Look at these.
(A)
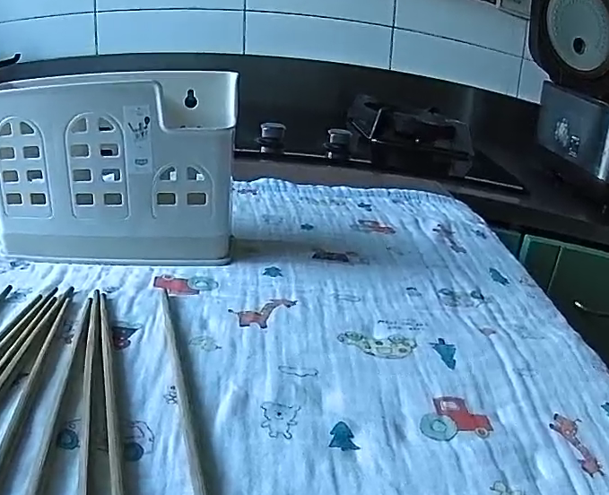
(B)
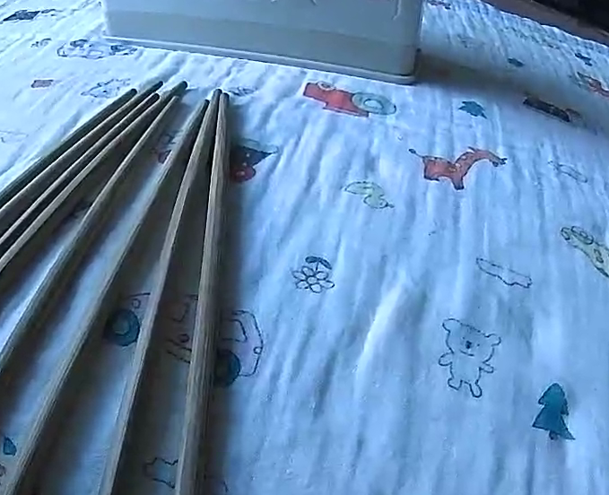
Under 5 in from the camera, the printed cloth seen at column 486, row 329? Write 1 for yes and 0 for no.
0
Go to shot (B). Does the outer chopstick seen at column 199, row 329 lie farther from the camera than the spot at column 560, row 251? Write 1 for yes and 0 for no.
0
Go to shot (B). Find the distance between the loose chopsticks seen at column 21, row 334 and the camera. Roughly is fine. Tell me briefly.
The depth is 6 in.
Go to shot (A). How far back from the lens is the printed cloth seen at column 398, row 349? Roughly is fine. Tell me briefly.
That's 13 in.
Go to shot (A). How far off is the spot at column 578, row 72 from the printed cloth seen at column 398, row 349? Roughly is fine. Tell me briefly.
Estimated: 42 in.
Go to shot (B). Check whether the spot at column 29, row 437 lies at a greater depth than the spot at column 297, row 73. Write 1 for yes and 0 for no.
0
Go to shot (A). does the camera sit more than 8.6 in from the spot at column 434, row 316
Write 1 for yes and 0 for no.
1
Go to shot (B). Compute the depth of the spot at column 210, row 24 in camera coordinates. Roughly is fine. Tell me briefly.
The depth is 12 in.
